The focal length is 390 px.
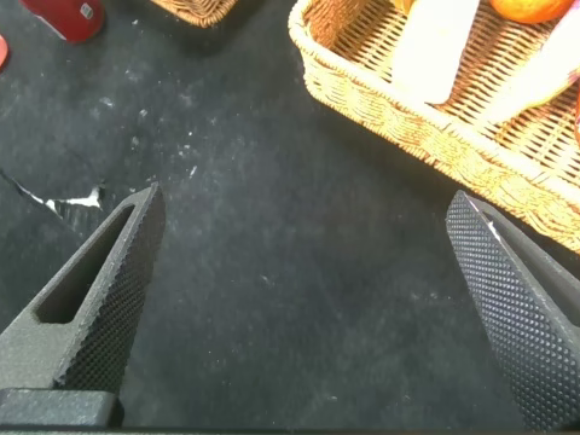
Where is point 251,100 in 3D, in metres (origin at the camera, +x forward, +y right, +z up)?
(0.338, -0.033, 0.100)

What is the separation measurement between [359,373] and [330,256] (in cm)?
8.2

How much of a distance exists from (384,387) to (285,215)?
0.139 meters

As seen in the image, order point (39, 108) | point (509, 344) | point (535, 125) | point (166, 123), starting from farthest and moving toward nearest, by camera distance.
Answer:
point (39, 108), point (166, 123), point (535, 125), point (509, 344)

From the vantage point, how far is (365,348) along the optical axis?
0.268 m

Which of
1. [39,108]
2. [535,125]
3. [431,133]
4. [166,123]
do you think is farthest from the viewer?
[39,108]

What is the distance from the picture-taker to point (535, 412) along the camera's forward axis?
0.080 meters

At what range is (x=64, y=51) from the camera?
401 mm

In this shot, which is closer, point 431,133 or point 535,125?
point 431,133

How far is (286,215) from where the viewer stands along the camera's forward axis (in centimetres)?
30.5

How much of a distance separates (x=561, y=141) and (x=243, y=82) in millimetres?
246

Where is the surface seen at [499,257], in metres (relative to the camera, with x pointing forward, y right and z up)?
(0.097, 0.051, -0.010)

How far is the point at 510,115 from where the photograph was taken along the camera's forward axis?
26.2 cm

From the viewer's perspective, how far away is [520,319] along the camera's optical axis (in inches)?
3.43

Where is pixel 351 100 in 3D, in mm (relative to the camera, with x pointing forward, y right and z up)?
(290, 44, 85)

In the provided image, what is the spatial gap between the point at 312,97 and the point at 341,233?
0.119 metres

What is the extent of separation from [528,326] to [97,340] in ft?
0.297

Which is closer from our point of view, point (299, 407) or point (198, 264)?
point (299, 407)

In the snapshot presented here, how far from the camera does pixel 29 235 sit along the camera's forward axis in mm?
350

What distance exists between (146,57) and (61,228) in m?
0.181

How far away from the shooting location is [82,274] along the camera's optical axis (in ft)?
0.291

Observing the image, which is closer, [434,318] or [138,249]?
[138,249]

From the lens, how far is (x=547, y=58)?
245 mm
